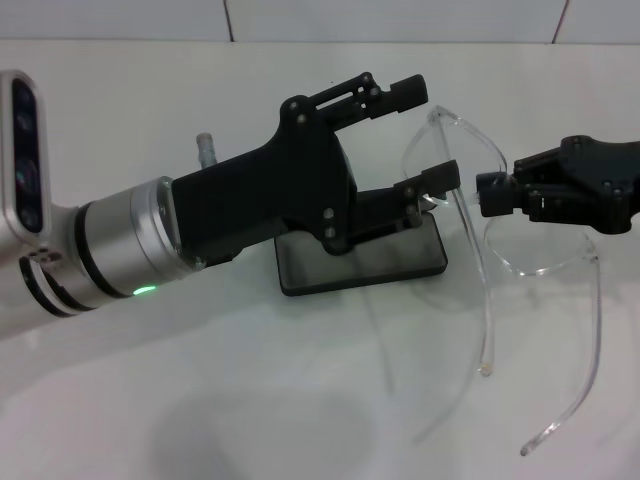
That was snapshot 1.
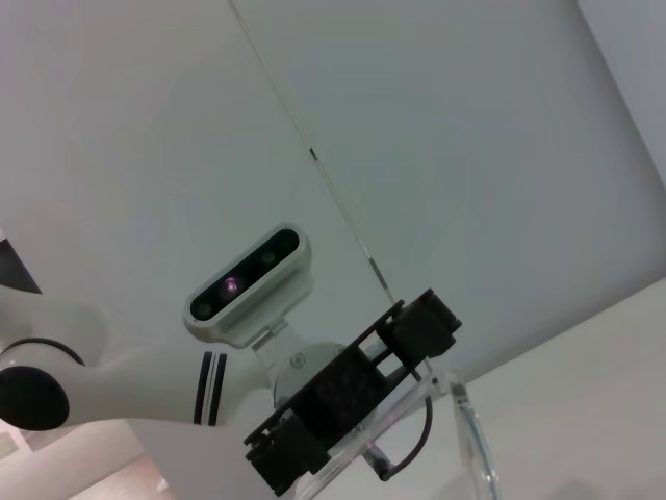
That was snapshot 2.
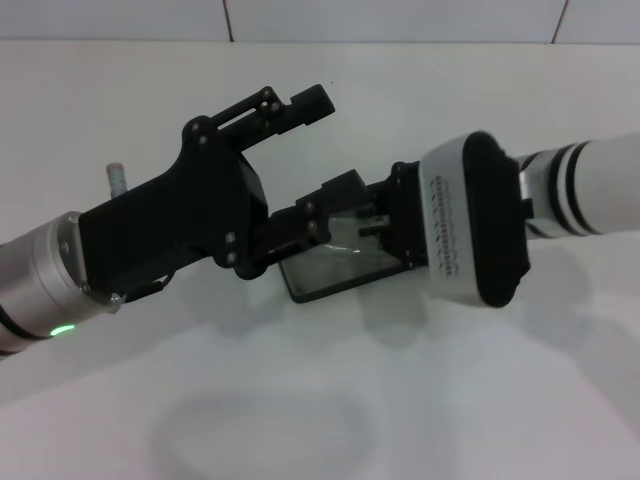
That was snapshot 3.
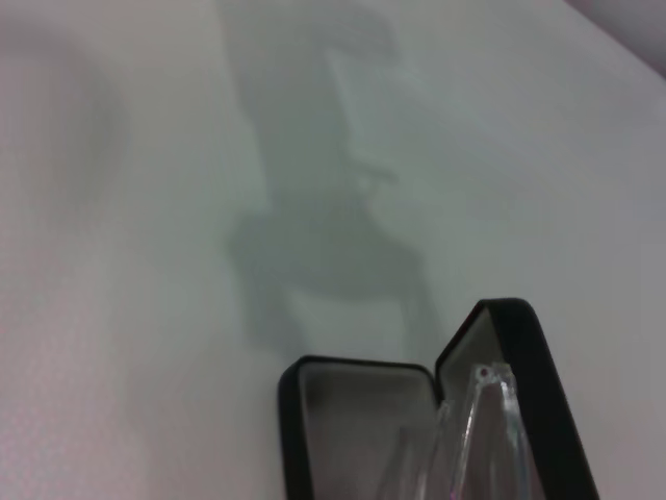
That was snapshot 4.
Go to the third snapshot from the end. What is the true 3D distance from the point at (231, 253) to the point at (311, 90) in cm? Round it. 22 cm
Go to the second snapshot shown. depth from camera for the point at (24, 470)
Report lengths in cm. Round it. 422 cm
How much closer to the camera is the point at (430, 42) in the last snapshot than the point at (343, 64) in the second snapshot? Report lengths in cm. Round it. 29 cm
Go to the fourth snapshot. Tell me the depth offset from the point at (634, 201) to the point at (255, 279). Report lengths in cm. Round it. -24 cm
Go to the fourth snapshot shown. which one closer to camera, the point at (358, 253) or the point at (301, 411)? the point at (301, 411)
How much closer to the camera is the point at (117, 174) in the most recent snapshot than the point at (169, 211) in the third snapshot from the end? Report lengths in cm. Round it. 50 cm
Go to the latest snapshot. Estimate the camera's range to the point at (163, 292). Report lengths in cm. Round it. 23 cm
